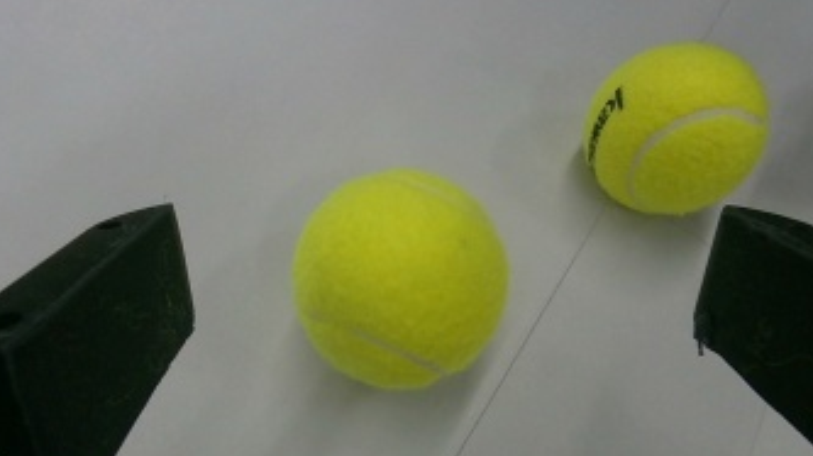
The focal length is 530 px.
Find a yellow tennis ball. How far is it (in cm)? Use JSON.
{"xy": [401, 262], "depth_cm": 13.5}
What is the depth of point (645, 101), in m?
0.190
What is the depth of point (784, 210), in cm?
25.2
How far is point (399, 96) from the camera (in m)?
0.242
